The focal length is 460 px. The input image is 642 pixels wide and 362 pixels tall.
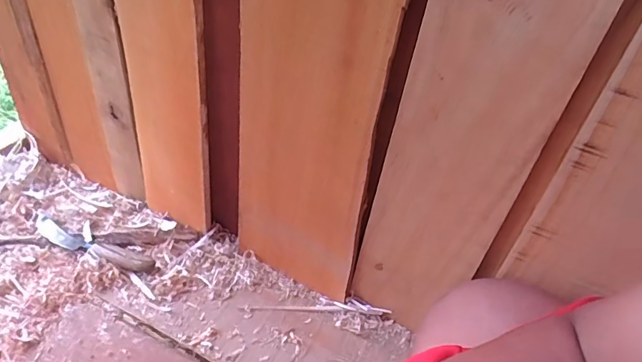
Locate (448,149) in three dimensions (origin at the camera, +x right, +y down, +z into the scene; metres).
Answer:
(0.122, -0.031, 0.443)

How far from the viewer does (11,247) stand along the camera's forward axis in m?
0.641

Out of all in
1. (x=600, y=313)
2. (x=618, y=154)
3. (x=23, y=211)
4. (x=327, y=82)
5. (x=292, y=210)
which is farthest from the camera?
(x=23, y=211)

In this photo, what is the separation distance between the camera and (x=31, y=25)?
1.986 ft

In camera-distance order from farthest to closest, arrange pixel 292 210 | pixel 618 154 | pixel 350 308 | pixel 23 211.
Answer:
pixel 23 211
pixel 350 308
pixel 292 210
pixel 618 154

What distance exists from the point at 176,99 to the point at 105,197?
0.271 meters

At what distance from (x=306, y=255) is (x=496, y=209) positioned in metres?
0.255

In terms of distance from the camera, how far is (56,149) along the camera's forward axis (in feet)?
2.470

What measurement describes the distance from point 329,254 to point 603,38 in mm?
377

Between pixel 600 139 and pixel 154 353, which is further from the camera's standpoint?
pixel 154 353

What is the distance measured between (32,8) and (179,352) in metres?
0.469

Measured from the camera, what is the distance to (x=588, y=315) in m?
0.336

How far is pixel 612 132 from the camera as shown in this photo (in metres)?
0.368

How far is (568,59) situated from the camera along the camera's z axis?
1.176ft

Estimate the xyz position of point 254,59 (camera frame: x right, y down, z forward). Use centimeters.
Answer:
(-6.8, -12.5, 47.4)

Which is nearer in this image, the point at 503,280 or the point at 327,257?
the point at 503,280

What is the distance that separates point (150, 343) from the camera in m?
0.576

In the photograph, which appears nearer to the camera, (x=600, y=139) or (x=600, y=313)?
(x=600, y=313)

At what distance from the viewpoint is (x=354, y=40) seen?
16.37 inches

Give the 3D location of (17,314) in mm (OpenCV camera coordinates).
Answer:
(-376, 165, 573)

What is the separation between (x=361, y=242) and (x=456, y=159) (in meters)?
0.175

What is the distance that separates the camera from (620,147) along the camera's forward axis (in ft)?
1.218

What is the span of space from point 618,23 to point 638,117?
7.3 cm
